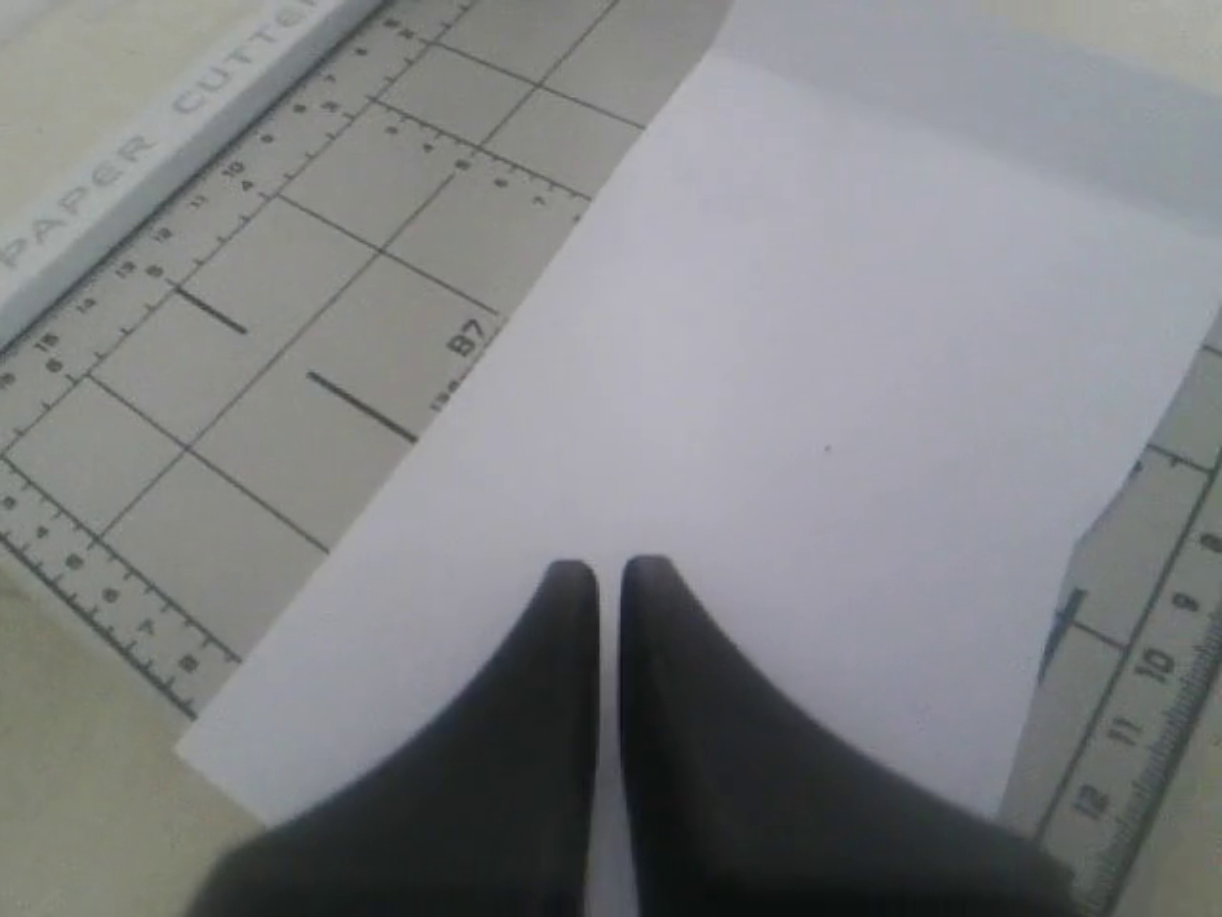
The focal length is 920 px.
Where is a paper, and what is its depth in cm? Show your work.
Location: (846, 358)
Opposite edges: (521, 310), (1030, 695)
Size in pixels = sqrt((1030 - 521)^2 + (695 - 310)^2) = 638 px
Physical size ≈ 9.9 cm
Distance = focal length * physical size / size in pixels = 920 * 9.9 / 638 = 14.3 cm
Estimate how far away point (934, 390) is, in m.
0.145
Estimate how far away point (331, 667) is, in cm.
13.7
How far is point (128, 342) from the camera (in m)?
0.175
